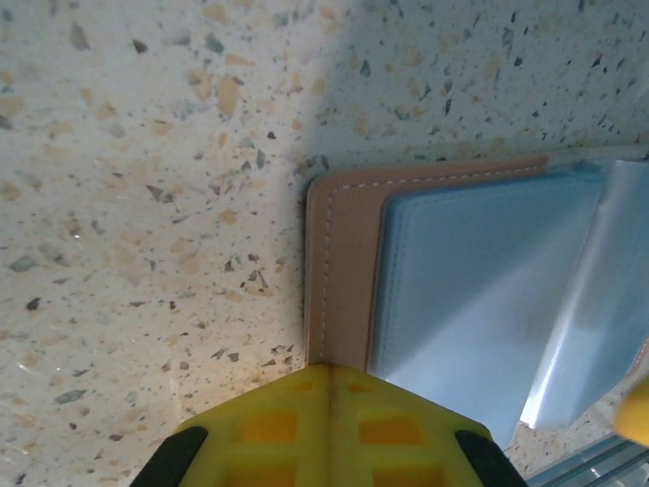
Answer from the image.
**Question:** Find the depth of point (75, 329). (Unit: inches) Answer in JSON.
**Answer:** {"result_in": 2.6}

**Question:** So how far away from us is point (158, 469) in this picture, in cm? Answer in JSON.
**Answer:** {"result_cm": 5.4}

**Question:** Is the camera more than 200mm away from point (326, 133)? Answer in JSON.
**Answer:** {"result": false}

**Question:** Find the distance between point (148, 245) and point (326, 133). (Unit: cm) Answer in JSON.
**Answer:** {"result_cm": 3.6}

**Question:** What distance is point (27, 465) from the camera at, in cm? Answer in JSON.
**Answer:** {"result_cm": 7.2}

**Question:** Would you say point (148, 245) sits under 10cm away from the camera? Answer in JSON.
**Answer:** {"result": true}

